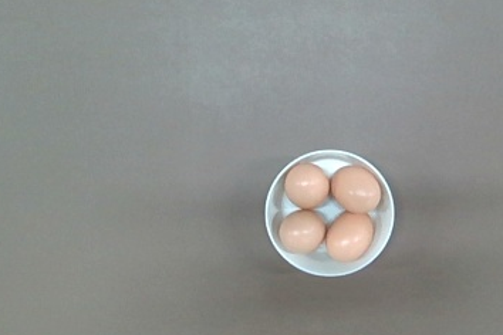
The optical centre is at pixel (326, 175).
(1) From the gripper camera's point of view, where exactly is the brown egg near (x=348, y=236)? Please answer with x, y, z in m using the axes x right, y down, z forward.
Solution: [0.021, 0.056, 0.510]
